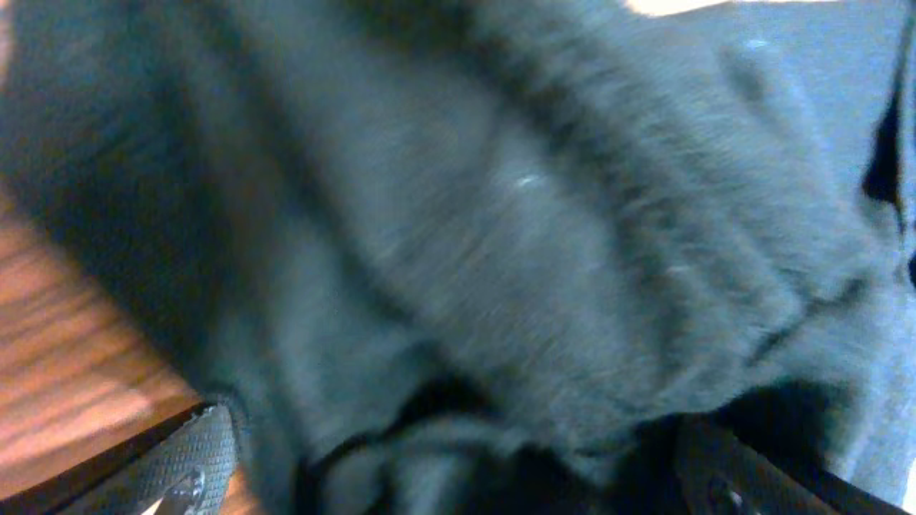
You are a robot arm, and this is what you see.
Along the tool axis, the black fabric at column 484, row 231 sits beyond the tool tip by 2.3 cm.
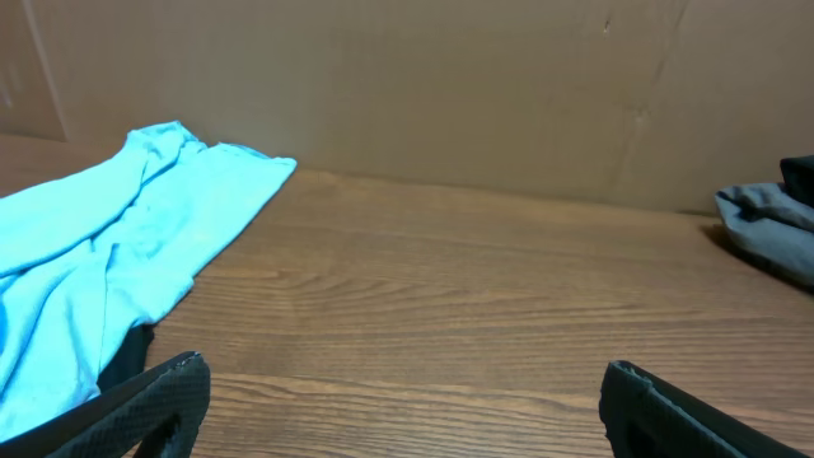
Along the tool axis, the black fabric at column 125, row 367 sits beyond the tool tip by 13.1 cm.
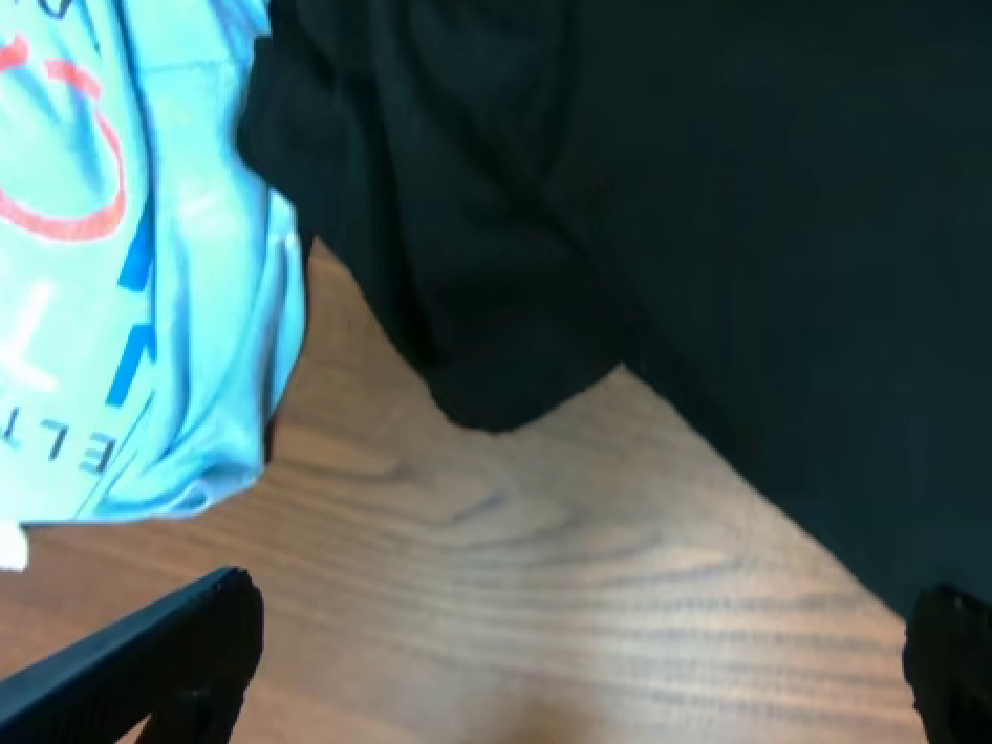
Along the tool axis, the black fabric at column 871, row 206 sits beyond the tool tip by 15.4 cm.
